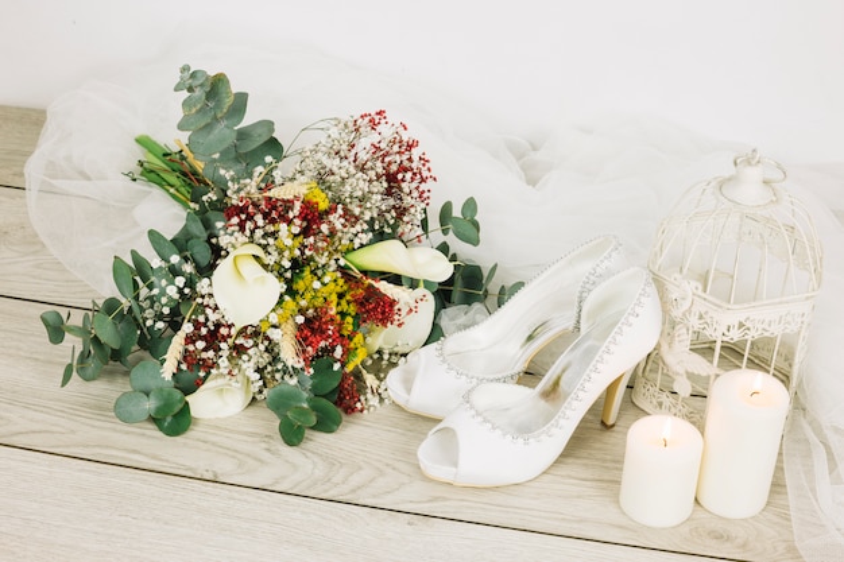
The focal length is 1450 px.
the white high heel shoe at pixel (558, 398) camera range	123cm
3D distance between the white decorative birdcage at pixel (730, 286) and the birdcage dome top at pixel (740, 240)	7cm
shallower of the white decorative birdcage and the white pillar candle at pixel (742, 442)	the white pillar candle
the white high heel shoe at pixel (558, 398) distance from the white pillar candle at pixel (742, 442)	17cm
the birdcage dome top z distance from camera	127cm
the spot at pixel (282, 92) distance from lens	149cm
